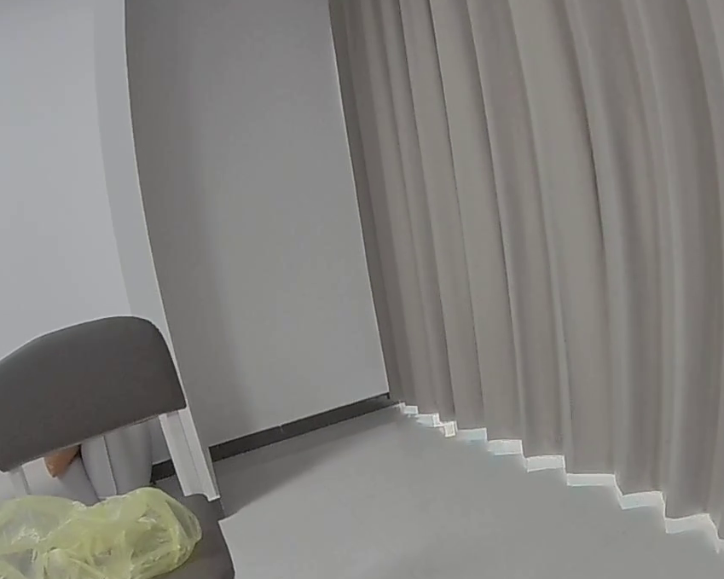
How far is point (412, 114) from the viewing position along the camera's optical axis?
6.021 ft

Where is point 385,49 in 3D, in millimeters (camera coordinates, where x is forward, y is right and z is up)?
(1975, 83, 1087)

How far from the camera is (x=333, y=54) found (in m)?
2.436

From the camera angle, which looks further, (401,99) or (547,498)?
(401,99)

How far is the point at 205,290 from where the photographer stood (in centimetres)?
208.8

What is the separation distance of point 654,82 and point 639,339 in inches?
26.39

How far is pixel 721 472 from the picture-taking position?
0.824 meters

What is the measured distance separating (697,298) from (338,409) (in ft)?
5.744

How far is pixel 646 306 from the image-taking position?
101.8 cm

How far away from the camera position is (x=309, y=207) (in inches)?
90.09

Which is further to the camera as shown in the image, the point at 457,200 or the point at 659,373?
the point at 457,200

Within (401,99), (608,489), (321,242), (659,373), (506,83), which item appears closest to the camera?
(659,373)

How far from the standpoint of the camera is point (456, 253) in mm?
1641

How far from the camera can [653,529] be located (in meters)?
0.917

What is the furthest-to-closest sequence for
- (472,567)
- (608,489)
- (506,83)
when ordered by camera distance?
(506,83) > (608,489) > (472,567)

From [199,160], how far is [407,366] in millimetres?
1370

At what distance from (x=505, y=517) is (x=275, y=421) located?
133.8 cm

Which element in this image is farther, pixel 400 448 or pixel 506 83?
pixel 400 448

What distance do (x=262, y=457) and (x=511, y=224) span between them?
1.312m

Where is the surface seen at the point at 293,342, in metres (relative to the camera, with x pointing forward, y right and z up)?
(2.223, -0.343, -0.255)

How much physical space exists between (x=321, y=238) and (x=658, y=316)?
164.5 cm

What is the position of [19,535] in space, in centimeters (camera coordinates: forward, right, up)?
(44.9, -47.1, -28.3)

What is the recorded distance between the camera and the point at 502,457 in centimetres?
151.4
